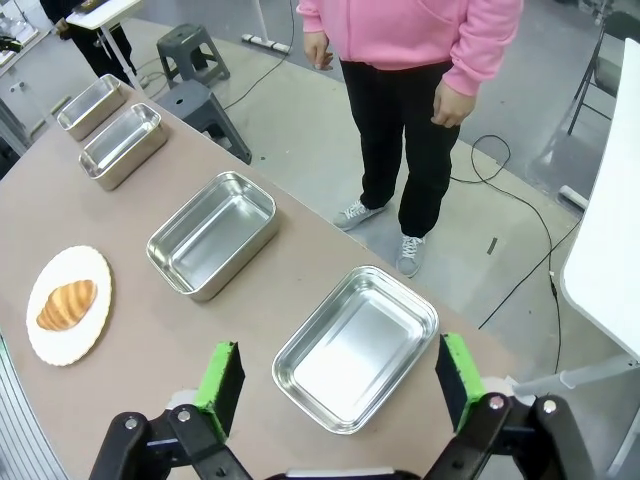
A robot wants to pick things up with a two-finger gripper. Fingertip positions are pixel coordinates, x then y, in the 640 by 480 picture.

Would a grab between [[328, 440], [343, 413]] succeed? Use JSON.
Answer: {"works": true}

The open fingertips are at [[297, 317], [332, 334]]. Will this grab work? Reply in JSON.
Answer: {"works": true}

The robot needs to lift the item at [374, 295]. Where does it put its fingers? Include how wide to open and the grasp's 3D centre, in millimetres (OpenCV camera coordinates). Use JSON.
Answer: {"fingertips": [[381, 363], [414, 392]], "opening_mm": 54, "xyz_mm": [92, 156, 404]}

